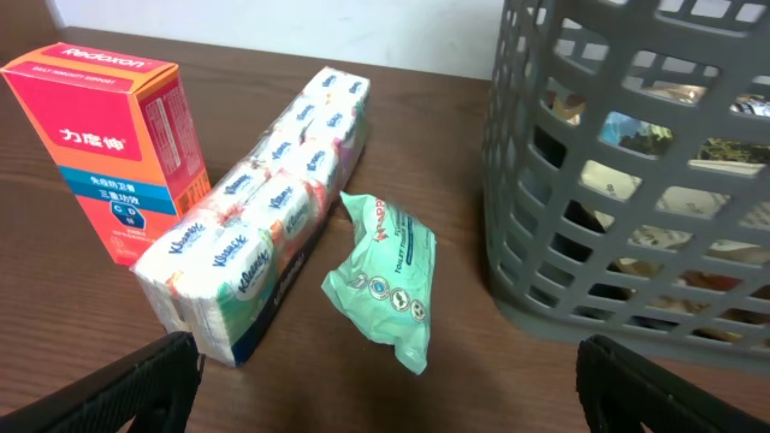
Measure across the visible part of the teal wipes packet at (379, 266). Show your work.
Real size ~ 9.2 cm
Edge pixels: (373, 340), (385, 202)
Apparent size = sqrt((385 - 373)**2 + (340 - 202)**2) = 139 px
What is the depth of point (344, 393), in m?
0.228
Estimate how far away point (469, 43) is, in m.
0.556
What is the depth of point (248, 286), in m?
0.212
